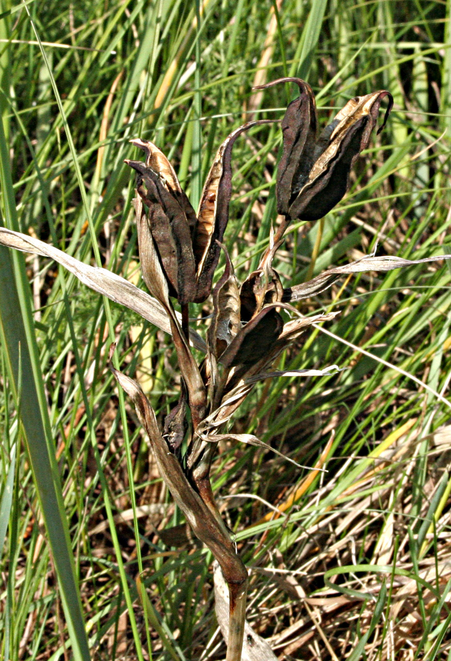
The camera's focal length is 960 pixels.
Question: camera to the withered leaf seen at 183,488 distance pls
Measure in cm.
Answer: roughly 35.9 cm

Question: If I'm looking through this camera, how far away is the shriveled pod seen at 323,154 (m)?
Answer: roughly 0.347 m

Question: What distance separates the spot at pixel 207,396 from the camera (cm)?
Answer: roughly 35.9 cm

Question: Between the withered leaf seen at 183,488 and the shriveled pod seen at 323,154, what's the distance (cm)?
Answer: roughly 13.3 cm

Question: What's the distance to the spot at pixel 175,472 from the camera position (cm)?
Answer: roughly 35.9 cm

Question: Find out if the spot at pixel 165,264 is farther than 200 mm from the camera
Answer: yes

